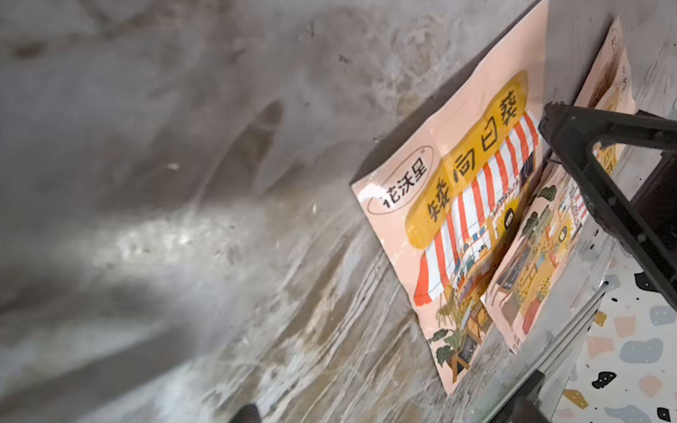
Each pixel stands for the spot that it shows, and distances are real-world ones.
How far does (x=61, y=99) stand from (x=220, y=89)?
0.026 meters

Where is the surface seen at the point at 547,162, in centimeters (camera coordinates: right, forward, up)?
(11.8, 20.9, 2.6)

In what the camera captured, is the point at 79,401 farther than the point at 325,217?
No

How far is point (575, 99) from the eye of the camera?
20.4 centimetres

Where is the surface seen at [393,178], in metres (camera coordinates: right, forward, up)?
(0.019, 0.130, 0.010)

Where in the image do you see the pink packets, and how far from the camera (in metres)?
(469, 208), 0.171 metres

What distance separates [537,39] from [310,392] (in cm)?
15.9

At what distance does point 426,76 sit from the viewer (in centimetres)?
12.1

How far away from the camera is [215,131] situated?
8.7 cm

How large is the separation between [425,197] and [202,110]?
0.087 meters

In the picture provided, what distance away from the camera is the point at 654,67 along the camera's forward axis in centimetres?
28.7

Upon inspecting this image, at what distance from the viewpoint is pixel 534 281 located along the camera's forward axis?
0.256m

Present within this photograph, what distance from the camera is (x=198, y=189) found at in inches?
3.56

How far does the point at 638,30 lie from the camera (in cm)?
23.1

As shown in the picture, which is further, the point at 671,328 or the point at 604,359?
the point at 604,359

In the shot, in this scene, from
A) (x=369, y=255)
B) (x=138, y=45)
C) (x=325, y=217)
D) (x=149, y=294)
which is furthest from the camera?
(x=369, y=255)

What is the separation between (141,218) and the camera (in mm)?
86

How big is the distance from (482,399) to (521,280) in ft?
0.391
